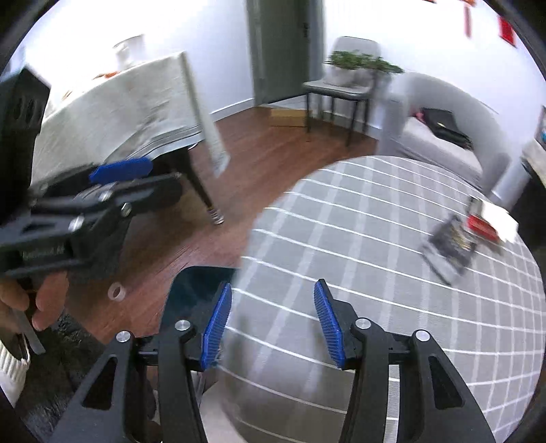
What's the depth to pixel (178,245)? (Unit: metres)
0.863 metres

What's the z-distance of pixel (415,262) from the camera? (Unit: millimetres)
173 millimetres

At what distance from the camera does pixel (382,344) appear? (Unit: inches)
2.4 inches

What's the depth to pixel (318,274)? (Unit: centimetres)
17.6 centimetres

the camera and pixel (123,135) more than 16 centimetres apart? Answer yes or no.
Yes

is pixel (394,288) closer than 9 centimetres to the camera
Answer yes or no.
No

